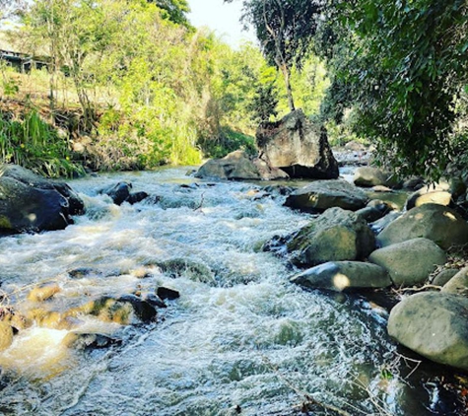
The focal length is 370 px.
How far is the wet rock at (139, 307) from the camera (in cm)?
342.2
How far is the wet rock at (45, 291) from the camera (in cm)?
358.6
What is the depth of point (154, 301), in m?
3.652
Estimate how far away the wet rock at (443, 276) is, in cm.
380.3
